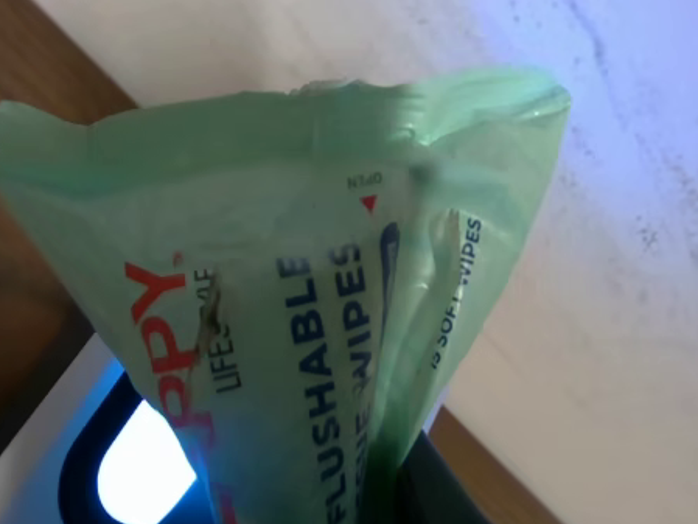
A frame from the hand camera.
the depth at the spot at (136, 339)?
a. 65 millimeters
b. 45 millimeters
a
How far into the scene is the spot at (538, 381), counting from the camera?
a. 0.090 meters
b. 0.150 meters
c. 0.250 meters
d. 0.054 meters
c
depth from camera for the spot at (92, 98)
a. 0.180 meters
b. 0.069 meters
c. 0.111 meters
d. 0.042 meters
a
